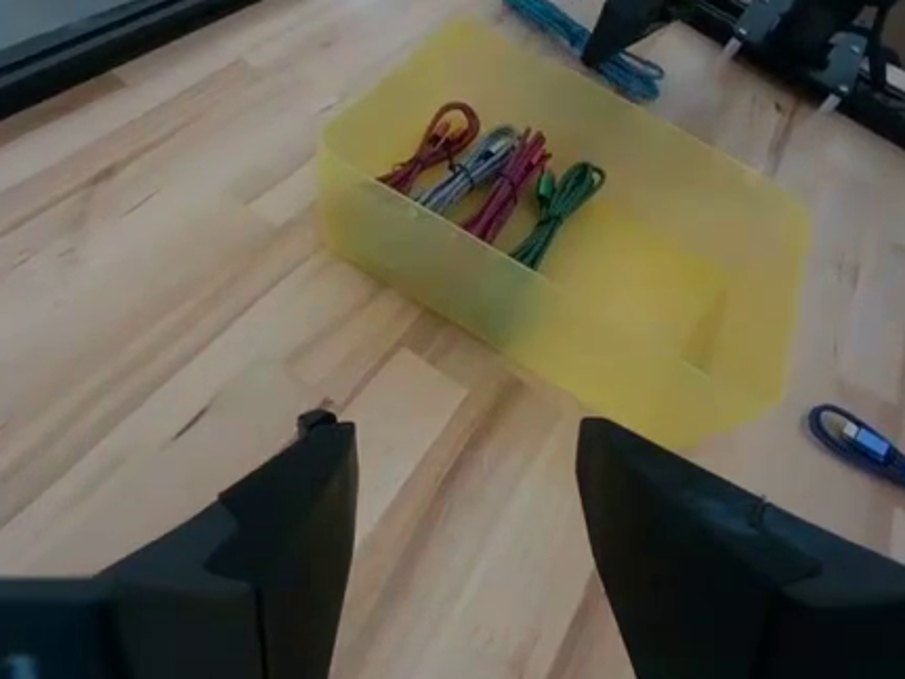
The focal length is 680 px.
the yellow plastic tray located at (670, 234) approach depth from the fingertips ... 36.4 cm
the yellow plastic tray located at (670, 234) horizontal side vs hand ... right
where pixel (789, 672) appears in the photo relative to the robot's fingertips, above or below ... below
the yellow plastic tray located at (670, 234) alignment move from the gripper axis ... right by 16.2 cm, then down by 3.7 cm
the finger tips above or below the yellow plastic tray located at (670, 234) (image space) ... below
